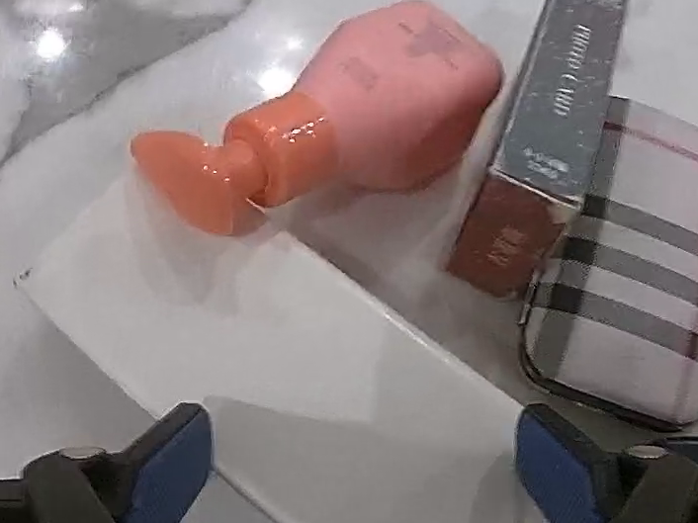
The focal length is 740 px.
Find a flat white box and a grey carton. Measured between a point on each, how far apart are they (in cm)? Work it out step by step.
Flat white box: at (262, 337), depth ≈ 17.6 cm
Grey carton: at (559, 110), depth ≈ 18.3 cm
Offset across the image ≈ 9.3 cm
Depth offset = 18.3 − 17.6 = 0.7 cm
Distance = √(offset across the image² + depth offset²) = √(9.3² + 0.7²) = 9.3 cm
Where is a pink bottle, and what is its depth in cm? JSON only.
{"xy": [361, 120], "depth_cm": 19.0}
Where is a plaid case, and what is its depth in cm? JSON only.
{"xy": [648, 268], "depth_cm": 20.4}
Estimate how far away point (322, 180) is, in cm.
18.7
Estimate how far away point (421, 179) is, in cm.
22.0
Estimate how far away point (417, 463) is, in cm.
15.9
